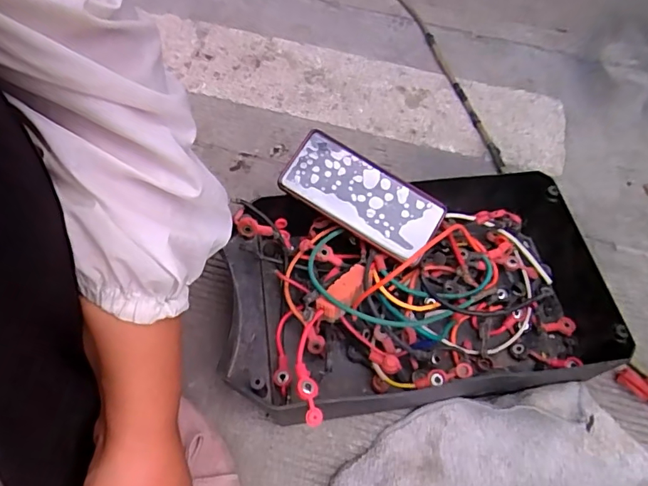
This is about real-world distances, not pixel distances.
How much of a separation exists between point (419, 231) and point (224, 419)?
26.4cm

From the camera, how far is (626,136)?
68.6cm

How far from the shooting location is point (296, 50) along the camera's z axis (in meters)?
0.735

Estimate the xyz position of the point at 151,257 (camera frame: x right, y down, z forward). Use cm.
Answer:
(-8.8, 0.7, 24.8)

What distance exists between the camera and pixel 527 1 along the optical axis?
839mm

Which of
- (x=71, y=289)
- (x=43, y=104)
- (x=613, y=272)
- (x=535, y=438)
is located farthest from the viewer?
(x=613, y=272)

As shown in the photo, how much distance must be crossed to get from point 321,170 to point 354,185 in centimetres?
3.7

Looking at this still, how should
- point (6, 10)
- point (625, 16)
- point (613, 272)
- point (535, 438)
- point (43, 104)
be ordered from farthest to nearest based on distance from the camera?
point (625, 16), point (613, 272), point (535, 438), point (43, 104), point (6, 10)

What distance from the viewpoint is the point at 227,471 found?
16.27 inches

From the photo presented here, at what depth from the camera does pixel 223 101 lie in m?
0.674

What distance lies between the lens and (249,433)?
45.4 centimetres

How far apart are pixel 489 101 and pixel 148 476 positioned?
2.128 ft

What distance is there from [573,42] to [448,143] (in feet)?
1.279

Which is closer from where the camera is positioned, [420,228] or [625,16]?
[420,228]

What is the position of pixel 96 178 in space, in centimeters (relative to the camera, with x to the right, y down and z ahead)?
(-11.1, -3.2, 23.6)

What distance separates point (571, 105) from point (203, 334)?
0.629m

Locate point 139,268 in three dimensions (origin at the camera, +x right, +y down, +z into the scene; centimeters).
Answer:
(-9.4, 1.3, 24.7)

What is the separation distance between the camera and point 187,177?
0.255 meters

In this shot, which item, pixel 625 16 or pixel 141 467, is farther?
pixel 625 16

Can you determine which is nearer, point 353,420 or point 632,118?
point 353,420

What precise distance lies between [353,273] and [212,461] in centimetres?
20.8

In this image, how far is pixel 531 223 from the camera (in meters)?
0.554

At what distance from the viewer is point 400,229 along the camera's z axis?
0.489 meters
